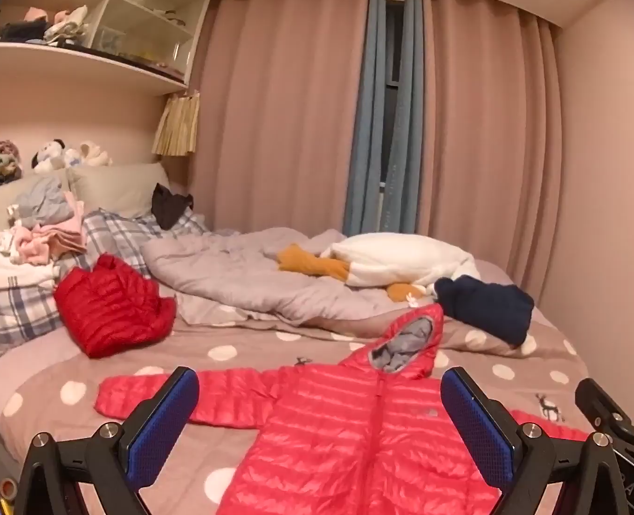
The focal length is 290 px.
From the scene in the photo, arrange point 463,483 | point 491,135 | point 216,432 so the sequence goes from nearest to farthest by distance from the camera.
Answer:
1. point 463,483
2. point 216,432
3. point 491,135

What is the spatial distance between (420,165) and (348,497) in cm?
143.5

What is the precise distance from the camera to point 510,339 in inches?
25.48

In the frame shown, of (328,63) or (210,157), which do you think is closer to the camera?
(328,63)

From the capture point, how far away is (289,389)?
0.476 metres

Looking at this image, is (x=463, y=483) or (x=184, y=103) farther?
(x=184, y=103)

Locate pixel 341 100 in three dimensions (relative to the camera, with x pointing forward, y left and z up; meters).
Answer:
(1.389, -0.129, 0.853)

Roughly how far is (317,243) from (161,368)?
766 mm

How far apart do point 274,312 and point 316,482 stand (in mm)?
557

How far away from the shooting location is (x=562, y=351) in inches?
23.67

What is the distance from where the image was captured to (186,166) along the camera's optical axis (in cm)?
165.7

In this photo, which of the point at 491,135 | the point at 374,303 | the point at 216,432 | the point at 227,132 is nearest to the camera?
the point at 216,432

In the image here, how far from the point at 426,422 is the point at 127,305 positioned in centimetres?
73.5

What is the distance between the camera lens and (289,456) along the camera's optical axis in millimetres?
331

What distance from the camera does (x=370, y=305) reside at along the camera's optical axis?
2.456 feet

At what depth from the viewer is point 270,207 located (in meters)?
1.616

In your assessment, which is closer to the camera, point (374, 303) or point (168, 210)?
point (374, 303)

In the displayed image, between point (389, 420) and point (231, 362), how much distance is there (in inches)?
14.15

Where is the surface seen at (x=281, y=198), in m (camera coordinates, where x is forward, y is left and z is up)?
(1.593, 0.197, 0.332)

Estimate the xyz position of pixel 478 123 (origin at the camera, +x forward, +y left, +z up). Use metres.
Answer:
(1.231, -0.839, 0.730)

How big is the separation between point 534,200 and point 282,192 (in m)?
1.434

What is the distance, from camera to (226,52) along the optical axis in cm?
142.8

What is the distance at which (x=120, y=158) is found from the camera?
4.242 feet
